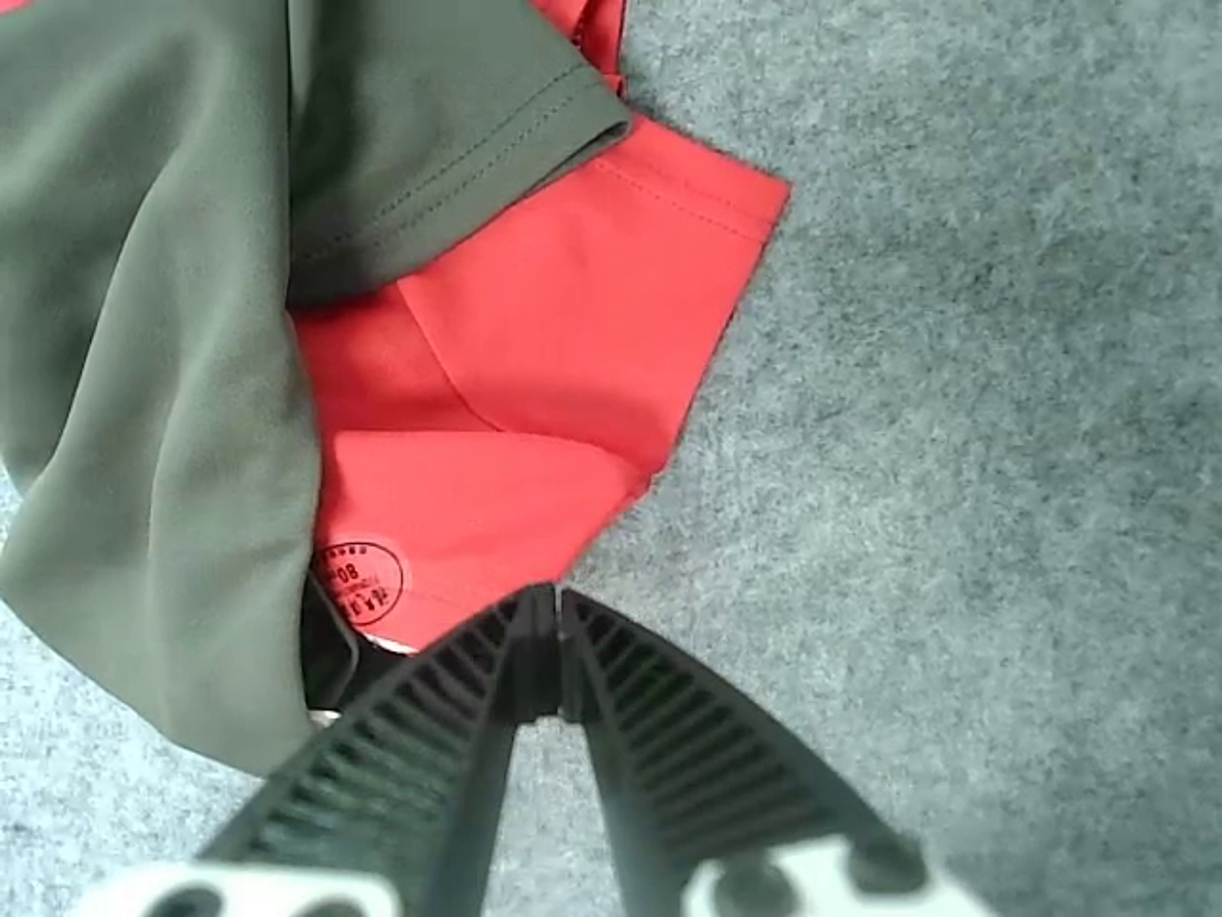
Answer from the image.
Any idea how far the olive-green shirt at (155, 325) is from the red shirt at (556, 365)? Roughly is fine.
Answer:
~10 centimetres
